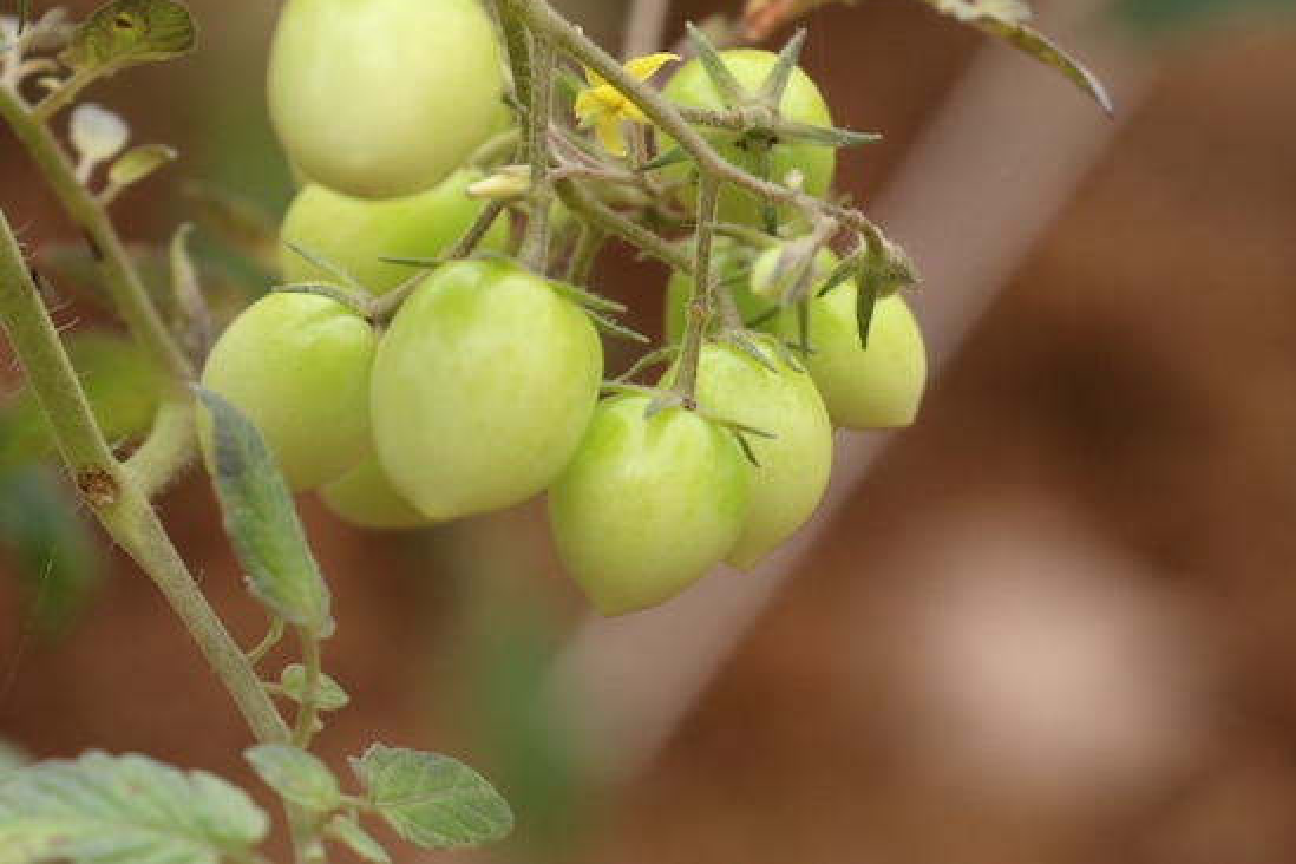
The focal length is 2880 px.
[INFO] camera depth of the green stem at pixel x=539, y=156: 0.527 m
[INFO] the spot at x=728, y=350 depth estimate: 0.560 m
[INFO] measured depth of the tomato leaf at pixel x=263, y=522: 0.500 m
[INFO] range to the yellow tomato flower: 0.565 m
